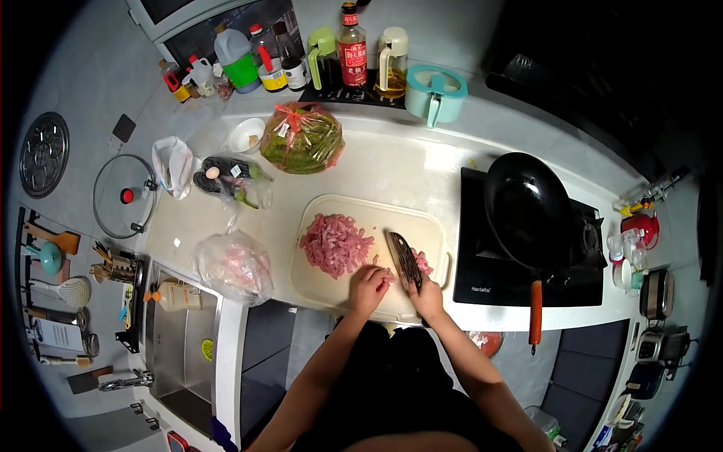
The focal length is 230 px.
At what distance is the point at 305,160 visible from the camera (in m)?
0.65

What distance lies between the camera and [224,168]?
2.292 ft

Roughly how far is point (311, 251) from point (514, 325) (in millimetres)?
665

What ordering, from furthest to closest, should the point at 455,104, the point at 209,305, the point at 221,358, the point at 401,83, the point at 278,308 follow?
the point at 278,308 → the point at 209,305 → the point at 221,358 → the point at 401,83 → the point at 455,104

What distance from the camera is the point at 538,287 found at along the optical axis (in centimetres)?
42.1

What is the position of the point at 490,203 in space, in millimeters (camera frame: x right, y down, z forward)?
(345, -65, 551)

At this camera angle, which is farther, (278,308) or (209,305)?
(278,308)

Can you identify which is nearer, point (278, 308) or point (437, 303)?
point (437, 303)

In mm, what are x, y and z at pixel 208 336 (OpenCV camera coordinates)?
(-709, 503, 815)

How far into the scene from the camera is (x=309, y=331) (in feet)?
4.44

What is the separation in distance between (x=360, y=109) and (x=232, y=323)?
0.82 m

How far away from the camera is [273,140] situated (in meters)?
0.62

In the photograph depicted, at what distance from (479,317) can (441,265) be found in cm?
20.3

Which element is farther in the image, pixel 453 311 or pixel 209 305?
pixel 209 305

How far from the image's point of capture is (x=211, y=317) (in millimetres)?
837

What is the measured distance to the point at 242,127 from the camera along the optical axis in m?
0.73

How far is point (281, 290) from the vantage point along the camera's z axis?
2.060 ft

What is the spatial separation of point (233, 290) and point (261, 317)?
0.63 metres

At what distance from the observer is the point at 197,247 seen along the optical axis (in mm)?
644

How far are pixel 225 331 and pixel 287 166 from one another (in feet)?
1.88

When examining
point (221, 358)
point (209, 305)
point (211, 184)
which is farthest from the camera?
point (209, 305)

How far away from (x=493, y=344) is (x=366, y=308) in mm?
1000

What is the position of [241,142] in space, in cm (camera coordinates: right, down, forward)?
(-44.9, -32.1, 74.5)
